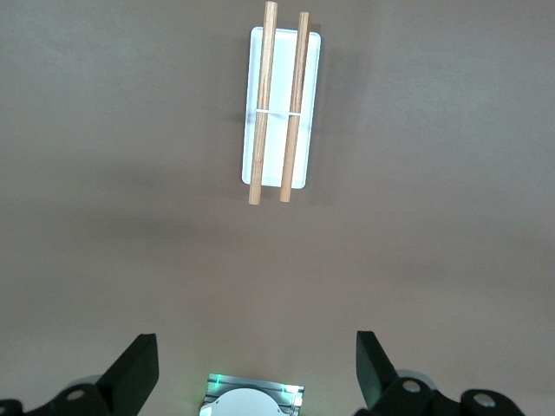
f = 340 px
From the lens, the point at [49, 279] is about 62.0 cm away.
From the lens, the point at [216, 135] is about 54.7 cm away.
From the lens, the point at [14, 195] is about 57.7 cm away.
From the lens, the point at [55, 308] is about 63.7 cm away.
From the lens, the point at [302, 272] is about 61.2 cm away.
